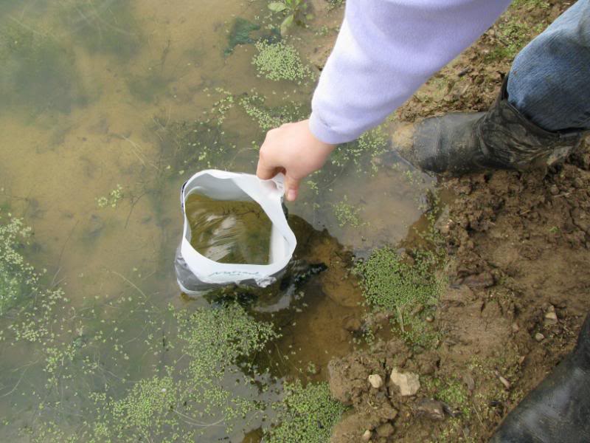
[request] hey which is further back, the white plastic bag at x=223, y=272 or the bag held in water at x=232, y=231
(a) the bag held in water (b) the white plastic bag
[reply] a
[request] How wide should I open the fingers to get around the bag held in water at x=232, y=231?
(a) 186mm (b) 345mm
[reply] a
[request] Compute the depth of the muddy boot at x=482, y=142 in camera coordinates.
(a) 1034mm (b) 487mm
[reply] a
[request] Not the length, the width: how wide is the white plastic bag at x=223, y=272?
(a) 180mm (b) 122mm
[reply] a
